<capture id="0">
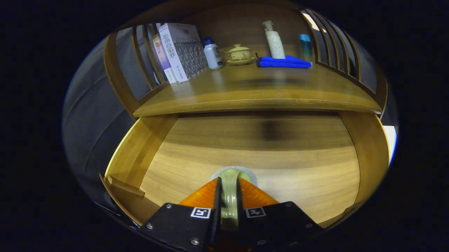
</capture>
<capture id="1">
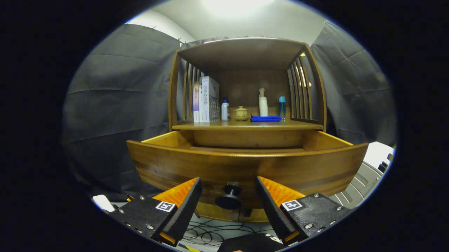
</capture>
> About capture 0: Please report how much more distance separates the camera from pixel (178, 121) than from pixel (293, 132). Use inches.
about 4.8 in
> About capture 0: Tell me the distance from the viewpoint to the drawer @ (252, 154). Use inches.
about 7.6 in
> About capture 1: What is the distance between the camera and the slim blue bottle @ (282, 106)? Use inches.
about 21.0 in
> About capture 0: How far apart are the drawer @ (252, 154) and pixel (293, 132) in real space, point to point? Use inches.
about 3.9 in
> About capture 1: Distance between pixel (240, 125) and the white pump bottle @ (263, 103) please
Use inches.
about 11.5 in
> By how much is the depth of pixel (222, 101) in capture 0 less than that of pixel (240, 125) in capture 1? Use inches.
8.3 in
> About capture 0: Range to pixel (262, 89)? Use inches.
about 5.4 in
